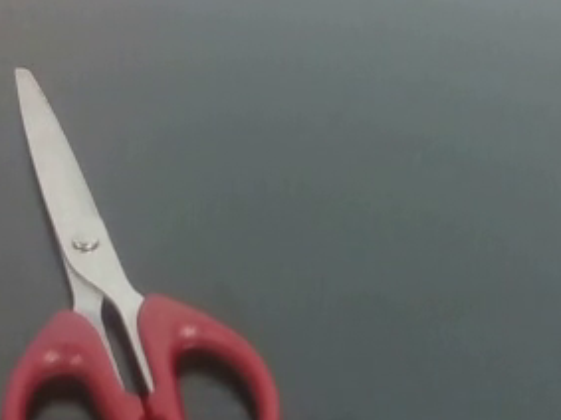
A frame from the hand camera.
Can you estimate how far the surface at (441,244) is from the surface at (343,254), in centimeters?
Estimated: 2.7 cm.
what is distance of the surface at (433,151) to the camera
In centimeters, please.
I'd say 34.5 cm.
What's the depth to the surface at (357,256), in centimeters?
The depth is 30.4 cm.
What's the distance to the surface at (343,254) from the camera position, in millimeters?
303 mm or so.
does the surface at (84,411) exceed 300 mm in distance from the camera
no
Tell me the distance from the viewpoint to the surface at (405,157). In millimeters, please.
Around 342 mm.
